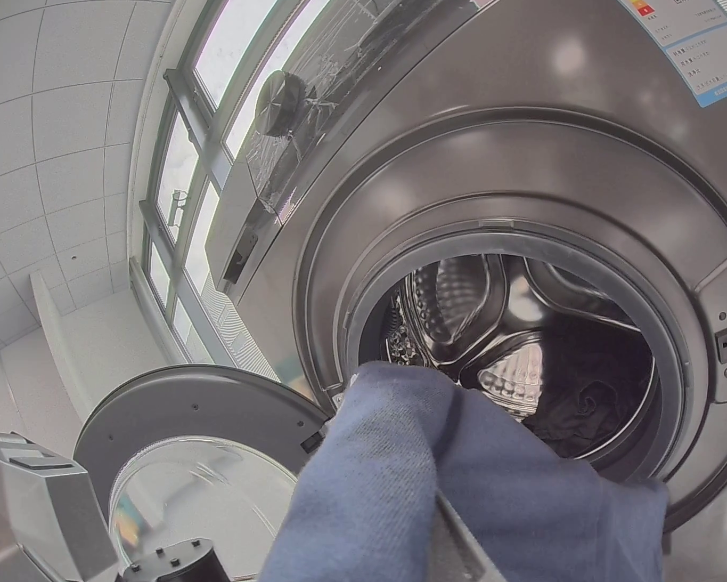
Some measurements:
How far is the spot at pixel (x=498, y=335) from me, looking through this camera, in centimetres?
46.2 cm
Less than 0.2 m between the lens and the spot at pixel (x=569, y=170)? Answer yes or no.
yes
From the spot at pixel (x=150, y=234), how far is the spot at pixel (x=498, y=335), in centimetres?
291.3 cm
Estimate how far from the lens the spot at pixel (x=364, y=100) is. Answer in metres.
0.180 m
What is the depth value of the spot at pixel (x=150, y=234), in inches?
88.7 in
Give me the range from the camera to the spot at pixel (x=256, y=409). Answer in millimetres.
296 mm
